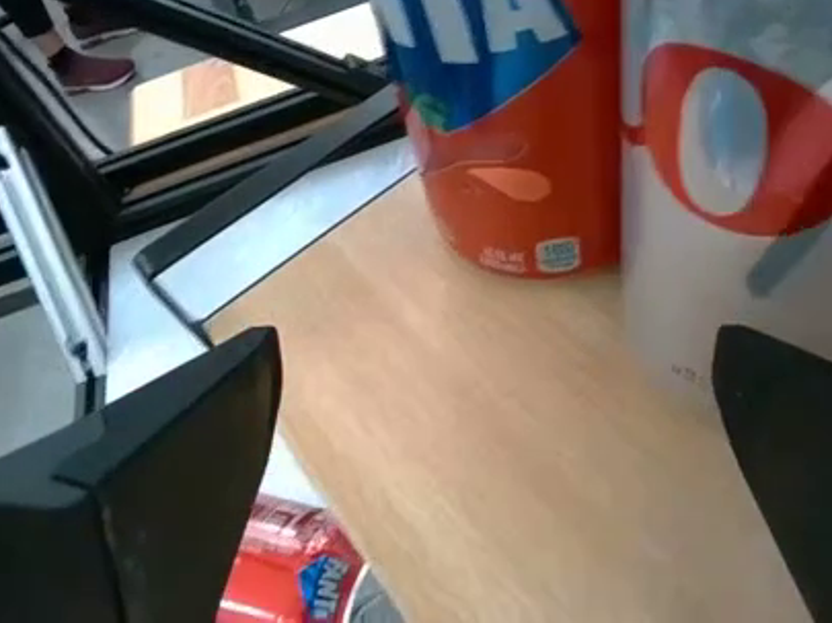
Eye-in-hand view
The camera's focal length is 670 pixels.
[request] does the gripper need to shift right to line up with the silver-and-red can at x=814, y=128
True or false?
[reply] true
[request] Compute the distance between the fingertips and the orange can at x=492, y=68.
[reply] approximately 56 mm
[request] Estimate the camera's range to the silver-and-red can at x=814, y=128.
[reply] approximately 83 mm
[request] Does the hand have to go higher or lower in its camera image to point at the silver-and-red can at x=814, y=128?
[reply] up
